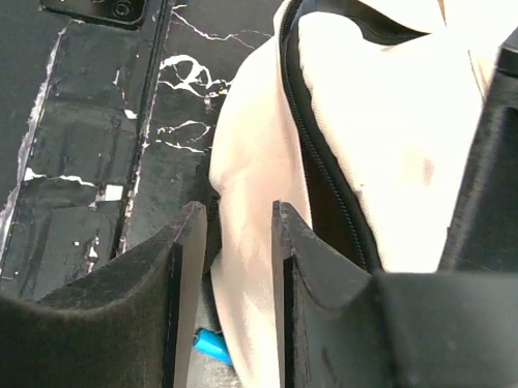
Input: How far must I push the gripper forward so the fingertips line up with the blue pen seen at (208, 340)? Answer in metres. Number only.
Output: 0.008
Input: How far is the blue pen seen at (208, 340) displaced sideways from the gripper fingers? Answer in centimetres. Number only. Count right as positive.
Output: -2.3
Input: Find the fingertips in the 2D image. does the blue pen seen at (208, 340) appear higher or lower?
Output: lower
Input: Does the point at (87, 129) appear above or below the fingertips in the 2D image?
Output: above
